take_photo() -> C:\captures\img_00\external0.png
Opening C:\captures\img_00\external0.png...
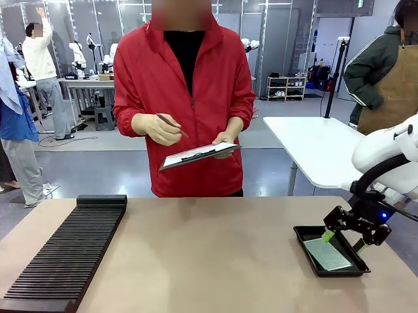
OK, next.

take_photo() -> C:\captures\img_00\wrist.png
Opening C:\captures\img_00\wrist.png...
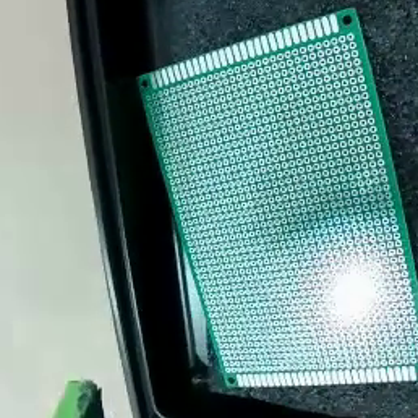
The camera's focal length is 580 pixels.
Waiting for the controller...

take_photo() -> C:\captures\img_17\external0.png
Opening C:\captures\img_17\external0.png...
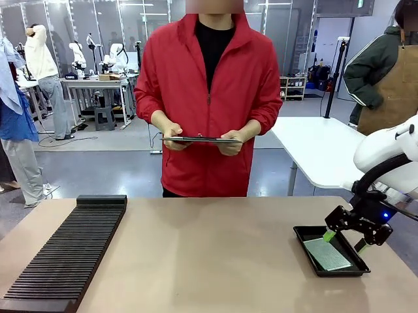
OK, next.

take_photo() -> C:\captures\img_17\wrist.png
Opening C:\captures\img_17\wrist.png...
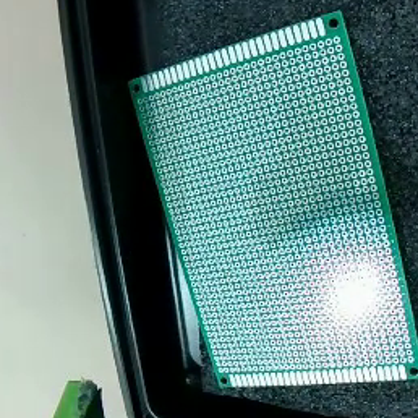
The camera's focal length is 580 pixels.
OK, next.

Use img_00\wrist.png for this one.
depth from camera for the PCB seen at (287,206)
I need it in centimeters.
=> 18.9
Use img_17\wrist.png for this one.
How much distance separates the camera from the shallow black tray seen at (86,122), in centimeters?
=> 18.8
